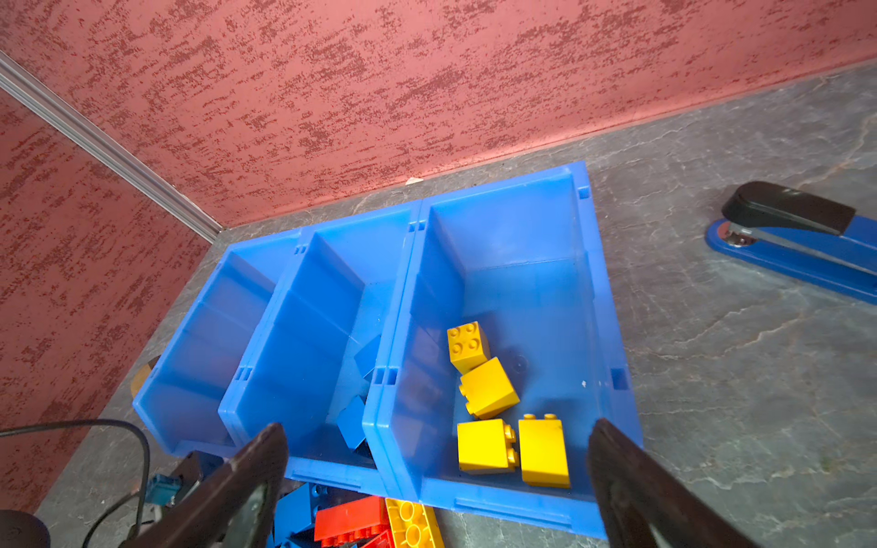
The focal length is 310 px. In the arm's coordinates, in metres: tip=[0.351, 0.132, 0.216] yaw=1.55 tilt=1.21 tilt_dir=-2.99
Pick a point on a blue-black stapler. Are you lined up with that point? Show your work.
Blue-black stapler: at (796, 237)
Spot straight below the gripper: (527, 500)
Gap right in the picture ≈ 0.229 m
Gap up in the picture ≈ 0.150 m
Picture right, in the arm's axes = (cos(yaw), sin(yaw)) = (cos(1.55), sin(1.55)) = (0.021, 1.000)
Picture up, in the arm's axes = (-sin(yaw), cos(yaw)) = (-1.000, 0.021)
Move = gap right × picture right + gap up × picture up = 0.229 × (0.021, 1.000) + 0.150 × (-1.000, 0.021) = (-0.145, 0.232) m
Target = tip + move = (0.351, 0.132) + (-0.145, 0.232) = (0.206, 0.364) m
Length of the move = √((-0.145)² + 0.232²) = 0.274 m
Lined up (within 0.02 m)? 0.274 ≥ 0.02, so no
